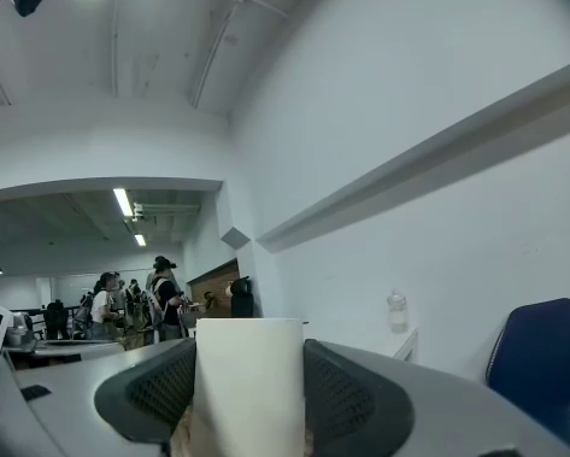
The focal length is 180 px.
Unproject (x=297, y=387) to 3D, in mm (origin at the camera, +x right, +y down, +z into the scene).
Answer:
(9, 79, 72)

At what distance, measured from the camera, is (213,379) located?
0.07m

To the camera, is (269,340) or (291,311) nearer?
(269,340)

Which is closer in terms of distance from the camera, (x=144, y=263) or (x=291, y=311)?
(x=291, y=311)

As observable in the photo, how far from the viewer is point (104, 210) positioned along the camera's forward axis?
3.18m

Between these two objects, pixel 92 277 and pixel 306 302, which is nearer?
pixel 306 302

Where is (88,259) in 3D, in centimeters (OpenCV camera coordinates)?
(-632.0, 79.6, 381.1)

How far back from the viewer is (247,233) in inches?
63.18

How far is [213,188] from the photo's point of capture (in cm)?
185.6

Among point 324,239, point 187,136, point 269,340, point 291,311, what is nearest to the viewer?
point 269,340

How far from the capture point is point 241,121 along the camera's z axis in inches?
70.99

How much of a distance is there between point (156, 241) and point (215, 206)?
169.83 inches

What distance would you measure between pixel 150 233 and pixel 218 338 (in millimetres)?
6034

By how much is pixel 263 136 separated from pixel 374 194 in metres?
1.02

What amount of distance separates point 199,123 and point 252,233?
1.43m

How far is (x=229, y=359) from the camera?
6.9cm

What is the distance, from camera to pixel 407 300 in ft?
2.48

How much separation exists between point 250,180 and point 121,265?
5.95 metres

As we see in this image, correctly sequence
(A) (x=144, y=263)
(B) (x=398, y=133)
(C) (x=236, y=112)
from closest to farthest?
1. (B) (x=398, y=133)
2. (C) (x=236, y=112)
3. (A) (x=144, y=263)

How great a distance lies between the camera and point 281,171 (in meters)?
1.29

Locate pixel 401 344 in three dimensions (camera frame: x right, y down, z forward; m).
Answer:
(0.490, 0.439, 0.600)

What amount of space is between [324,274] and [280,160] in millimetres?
840

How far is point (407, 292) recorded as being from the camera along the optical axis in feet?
2.50
